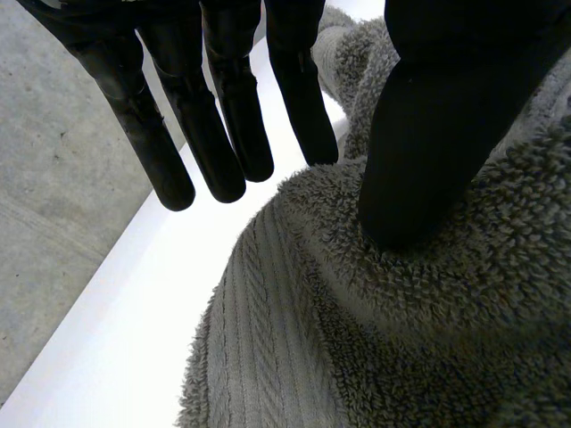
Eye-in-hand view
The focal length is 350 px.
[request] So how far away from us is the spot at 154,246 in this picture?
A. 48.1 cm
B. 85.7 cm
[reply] A.
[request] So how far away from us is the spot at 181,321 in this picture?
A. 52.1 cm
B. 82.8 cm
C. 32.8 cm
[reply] C.
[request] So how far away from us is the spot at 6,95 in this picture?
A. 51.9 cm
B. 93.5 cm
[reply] A.
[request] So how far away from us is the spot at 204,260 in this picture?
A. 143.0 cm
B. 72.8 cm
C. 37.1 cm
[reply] C.
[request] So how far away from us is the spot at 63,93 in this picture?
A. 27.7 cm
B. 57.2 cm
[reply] B.
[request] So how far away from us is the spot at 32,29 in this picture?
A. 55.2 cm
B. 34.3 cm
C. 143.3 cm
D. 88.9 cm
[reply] A.
